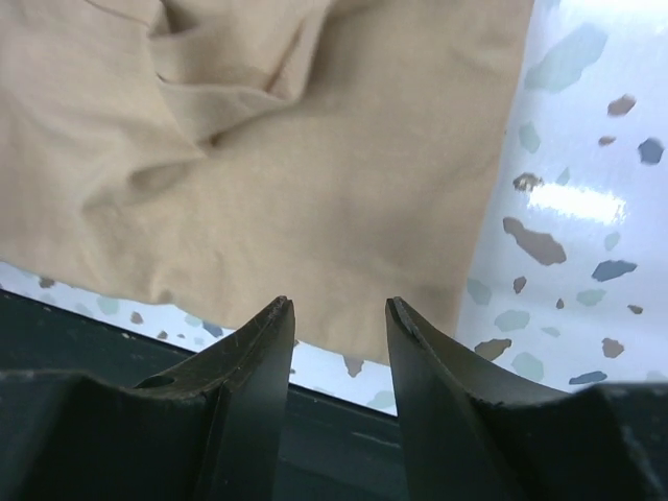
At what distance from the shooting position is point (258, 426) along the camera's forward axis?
0.294ft

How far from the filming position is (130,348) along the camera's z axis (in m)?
0.279

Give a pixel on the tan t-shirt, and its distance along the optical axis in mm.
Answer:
(293,157), 181 mm

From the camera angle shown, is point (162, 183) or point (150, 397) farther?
point (162, 183)

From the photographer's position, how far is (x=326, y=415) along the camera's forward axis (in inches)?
9.90

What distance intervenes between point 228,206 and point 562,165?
150mm

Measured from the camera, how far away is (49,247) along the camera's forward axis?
23.9 centimetres

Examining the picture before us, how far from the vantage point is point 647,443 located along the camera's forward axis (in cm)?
3.0

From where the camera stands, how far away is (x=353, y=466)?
26.2 centimetres

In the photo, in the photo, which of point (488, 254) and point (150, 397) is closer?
point (150, 397)

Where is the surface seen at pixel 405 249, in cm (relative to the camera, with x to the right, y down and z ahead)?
(2.8, -0.3, 18.4)

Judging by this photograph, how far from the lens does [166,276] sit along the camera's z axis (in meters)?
0.224

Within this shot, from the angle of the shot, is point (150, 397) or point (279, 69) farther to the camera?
point (279, 69)

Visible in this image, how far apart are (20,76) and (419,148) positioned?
0.200m

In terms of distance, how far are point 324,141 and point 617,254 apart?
0.130m

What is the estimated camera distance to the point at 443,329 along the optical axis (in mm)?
199

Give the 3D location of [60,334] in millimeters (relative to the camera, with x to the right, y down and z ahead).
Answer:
(-205, 56, 295)

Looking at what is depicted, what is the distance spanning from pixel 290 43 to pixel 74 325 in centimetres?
25.0
